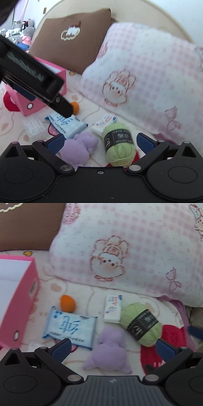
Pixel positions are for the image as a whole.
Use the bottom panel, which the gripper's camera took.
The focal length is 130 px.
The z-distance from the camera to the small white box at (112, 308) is 35.0 cm.
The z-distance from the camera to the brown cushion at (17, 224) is 28.8 cm.
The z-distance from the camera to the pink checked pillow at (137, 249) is 35.3 cm.
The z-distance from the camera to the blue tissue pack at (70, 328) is 29.7 cm.
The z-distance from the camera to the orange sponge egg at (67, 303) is 31.3 cm.
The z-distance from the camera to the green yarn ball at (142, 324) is 29.5 cm.
